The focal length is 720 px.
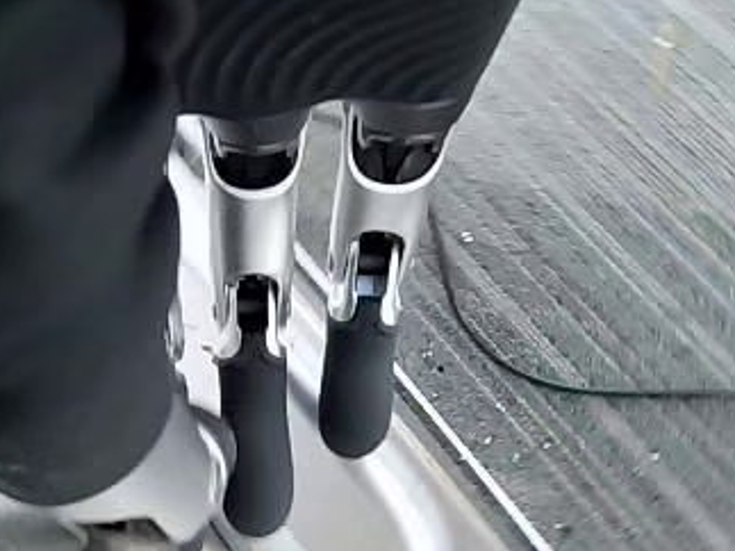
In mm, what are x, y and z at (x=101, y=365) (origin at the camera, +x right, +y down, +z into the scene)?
(-28, 9, 73)

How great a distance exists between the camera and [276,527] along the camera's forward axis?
0.14 meters

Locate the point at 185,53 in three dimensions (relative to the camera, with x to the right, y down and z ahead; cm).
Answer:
(-1.8, -2.2, 7.4)

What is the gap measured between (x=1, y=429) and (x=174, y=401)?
28 mm

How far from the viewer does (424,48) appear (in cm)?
9.2

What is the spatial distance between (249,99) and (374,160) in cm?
4.7

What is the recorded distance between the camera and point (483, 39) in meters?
0.10

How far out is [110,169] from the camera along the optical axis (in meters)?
0.06

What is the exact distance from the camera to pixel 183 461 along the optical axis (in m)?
0.10

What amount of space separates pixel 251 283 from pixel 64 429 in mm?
68

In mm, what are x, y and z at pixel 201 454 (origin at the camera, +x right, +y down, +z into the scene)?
(-26, 28, 109)

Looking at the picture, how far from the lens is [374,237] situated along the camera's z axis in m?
0.14

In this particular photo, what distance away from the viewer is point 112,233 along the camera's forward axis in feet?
0.21

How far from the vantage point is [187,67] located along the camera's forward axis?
79mm

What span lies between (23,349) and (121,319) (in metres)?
0.01

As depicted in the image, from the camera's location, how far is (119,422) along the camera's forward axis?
82 millimetres
